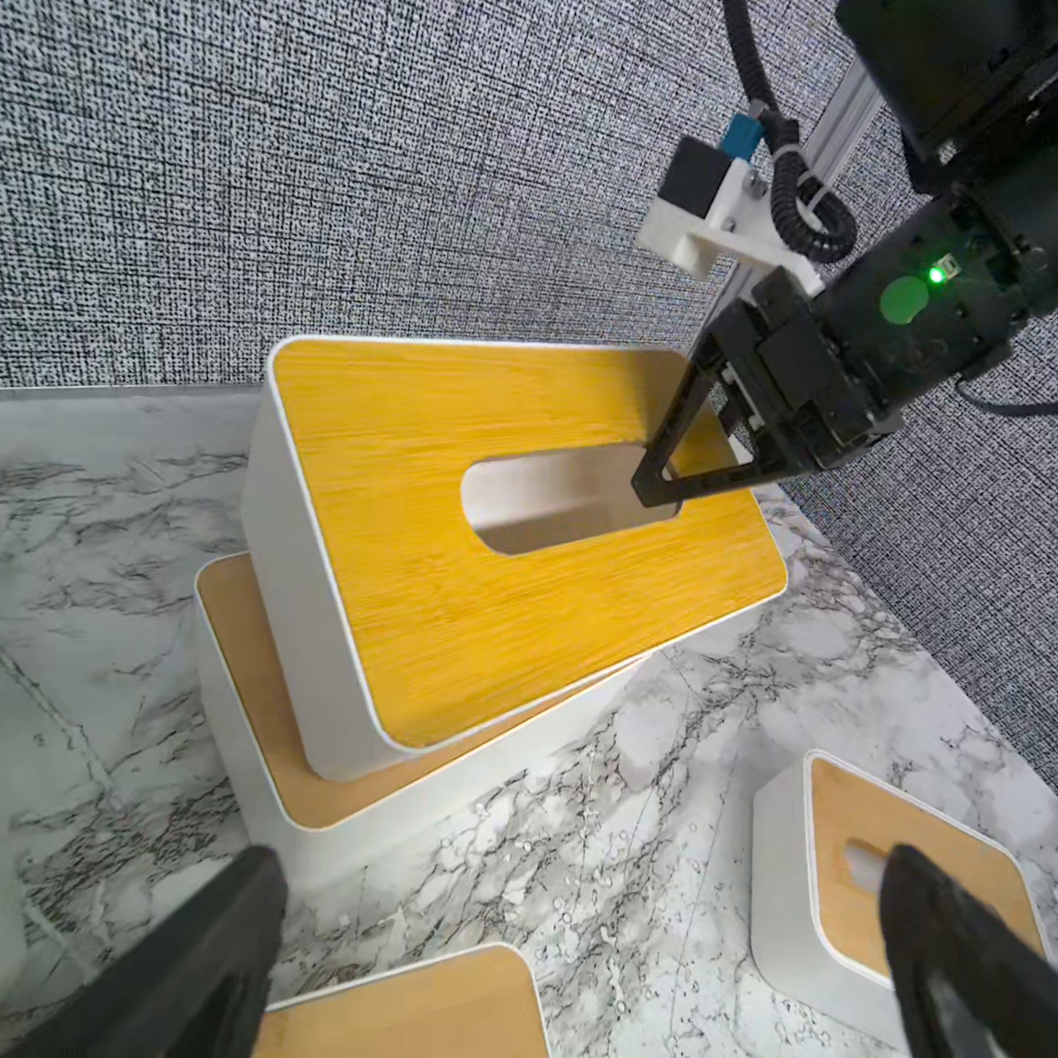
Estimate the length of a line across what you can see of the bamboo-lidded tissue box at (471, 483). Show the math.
Physical span ≈ 12.5 cm
Edge pixels: (412, 340), (558, 693)
Span in pixels = √((558 − 412)² + (693 − 340)²) = 382 px
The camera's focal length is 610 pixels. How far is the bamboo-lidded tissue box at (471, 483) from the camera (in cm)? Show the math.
Depth = focal length × physical span / span in pixels = 610 × 12.5 / 382 = 20.0 cm
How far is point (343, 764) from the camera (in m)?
0.195
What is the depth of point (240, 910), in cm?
8.3
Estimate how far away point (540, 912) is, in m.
0.324
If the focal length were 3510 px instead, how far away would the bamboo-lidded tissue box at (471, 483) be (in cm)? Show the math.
Depth = focal length × physical span / span in pixels = 3510 × 12.5 / 382 = 114.9 cm
